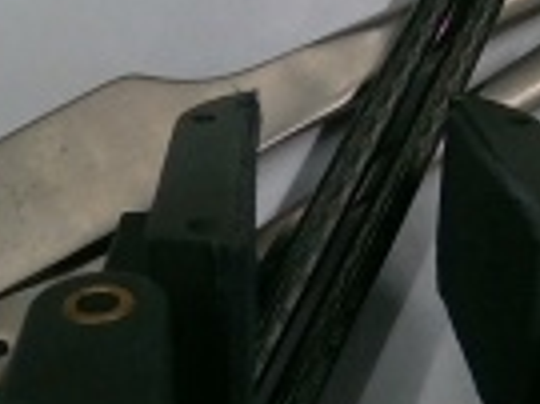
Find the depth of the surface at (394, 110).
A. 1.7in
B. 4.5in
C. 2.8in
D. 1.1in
B
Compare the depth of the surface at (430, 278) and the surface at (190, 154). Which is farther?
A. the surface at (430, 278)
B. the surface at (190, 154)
A
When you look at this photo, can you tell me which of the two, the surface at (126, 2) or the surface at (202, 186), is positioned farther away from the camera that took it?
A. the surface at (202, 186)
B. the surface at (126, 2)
B
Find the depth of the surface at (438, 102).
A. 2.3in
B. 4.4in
B
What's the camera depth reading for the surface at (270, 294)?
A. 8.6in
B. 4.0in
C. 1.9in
B
